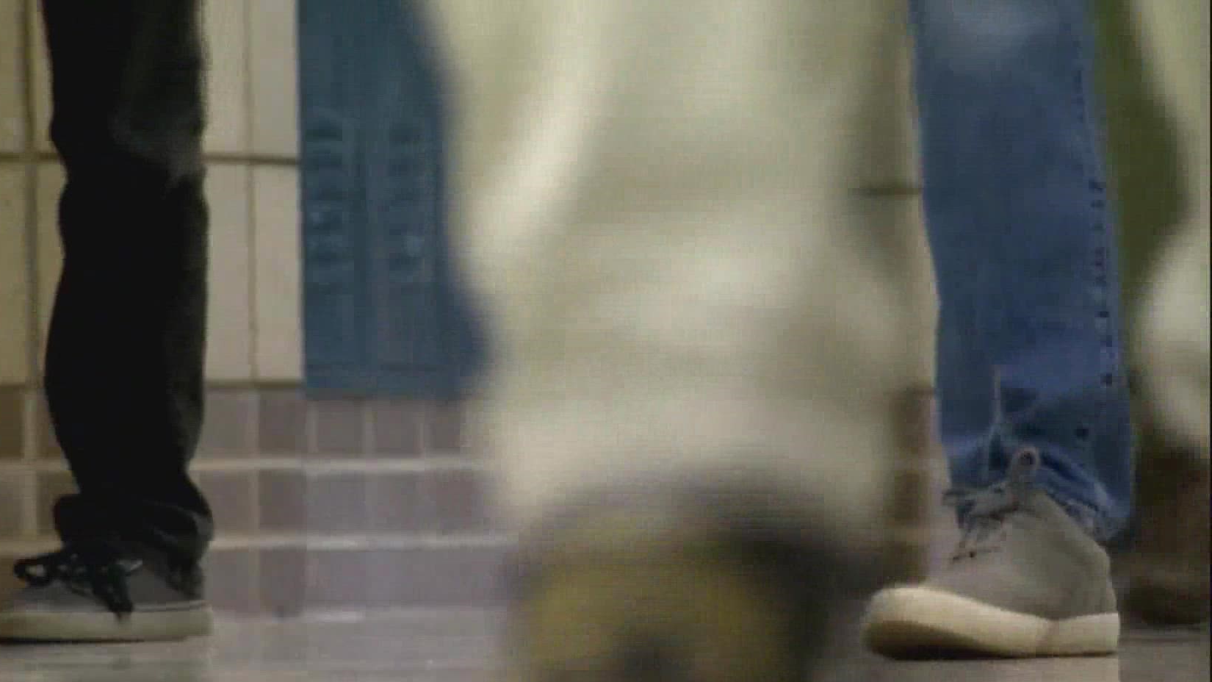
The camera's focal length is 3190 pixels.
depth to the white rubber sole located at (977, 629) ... 317.2cm.
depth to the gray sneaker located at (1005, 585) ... 320.8cm.
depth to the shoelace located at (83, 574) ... 373.6cm.
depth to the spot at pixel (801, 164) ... 201.6cm.
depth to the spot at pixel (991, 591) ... 319.8cm.
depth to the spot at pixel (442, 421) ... 546.5cm.
